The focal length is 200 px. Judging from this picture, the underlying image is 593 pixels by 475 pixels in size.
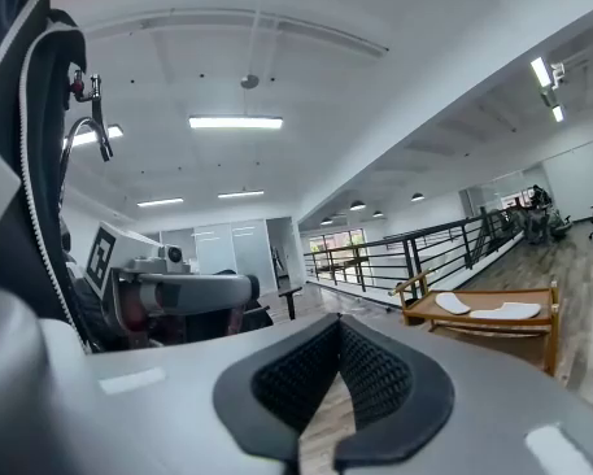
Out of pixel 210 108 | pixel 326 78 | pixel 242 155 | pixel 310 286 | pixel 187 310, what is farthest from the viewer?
pixel 310 286

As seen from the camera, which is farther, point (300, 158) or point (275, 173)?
point (275, 173)

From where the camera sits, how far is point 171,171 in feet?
16.122

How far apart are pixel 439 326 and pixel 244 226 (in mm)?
5925

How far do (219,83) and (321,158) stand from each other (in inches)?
105.01

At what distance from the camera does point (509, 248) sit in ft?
9.249

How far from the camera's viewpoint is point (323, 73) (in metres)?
2.342

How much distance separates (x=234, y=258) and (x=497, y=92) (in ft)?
26.000

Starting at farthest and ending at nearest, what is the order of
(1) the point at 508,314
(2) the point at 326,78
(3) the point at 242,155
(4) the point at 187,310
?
(3) the point at 242,155 → (2) the point at 326,78 → (1) the point at 508,314 → (4) the point at 187,310

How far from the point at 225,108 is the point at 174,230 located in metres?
4.229

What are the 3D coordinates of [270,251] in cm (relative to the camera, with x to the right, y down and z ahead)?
(-82.5, 43.2, 632.9)

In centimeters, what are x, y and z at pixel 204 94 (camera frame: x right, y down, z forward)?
(-154.0, -214.1, 255.4)

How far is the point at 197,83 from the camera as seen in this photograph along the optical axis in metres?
2.324

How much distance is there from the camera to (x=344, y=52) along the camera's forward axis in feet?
6.397

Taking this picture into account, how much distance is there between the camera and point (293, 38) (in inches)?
68.86

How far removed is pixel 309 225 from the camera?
240.14 inches

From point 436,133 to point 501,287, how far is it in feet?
13.940

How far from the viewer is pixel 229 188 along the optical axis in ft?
21.646

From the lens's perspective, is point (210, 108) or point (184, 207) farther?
point (184, 207)

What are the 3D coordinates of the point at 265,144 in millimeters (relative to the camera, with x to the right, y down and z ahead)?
(-781, -2115, 4300)

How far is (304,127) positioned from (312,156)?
3.694 feet

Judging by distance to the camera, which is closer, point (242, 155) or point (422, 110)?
point (422, 110)

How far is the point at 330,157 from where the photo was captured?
3.866m
